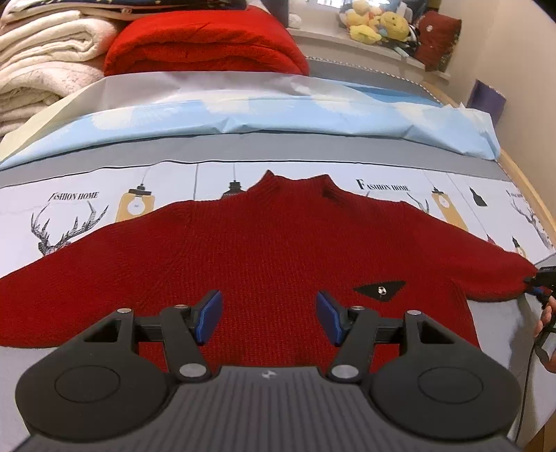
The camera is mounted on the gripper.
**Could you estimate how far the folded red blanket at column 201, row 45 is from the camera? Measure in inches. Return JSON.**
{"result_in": 19.2}

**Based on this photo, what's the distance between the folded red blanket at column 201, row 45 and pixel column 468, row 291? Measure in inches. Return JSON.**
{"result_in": 29.4}

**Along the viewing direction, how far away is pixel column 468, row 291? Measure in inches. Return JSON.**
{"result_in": 12.7}

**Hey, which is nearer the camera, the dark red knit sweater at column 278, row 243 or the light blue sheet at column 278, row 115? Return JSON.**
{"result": "dark red knit sweater"}

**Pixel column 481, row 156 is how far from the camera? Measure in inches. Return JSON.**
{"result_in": 25.6}

